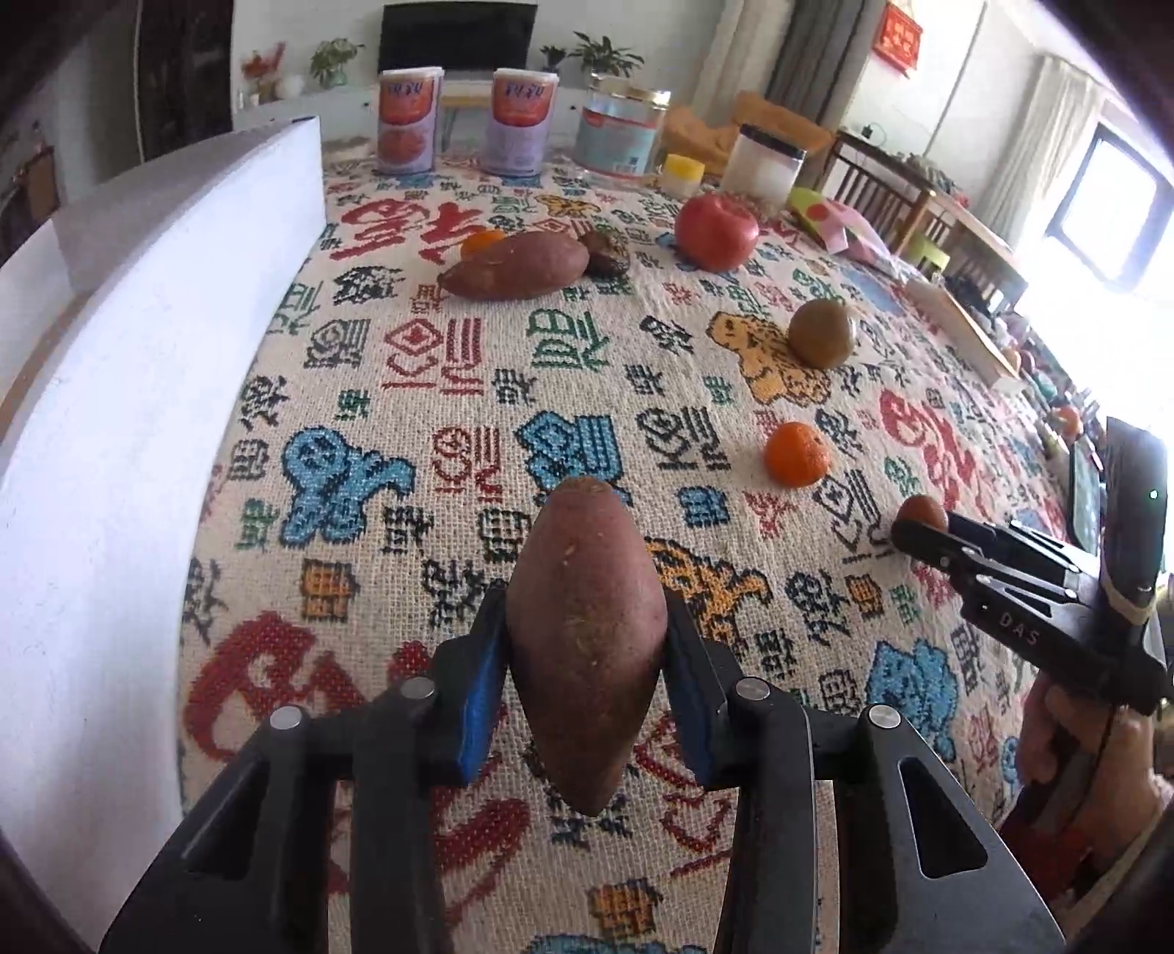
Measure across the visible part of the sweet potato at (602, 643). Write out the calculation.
Real size ≈ 3.5 cm
Edges: (513, 656), (665, 634)
Size in pixels = √((665 - 513)² + (656 - 634)²) = 154 px
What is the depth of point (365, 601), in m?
0.139
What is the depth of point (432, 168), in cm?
37.7
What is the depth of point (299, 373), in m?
0.189
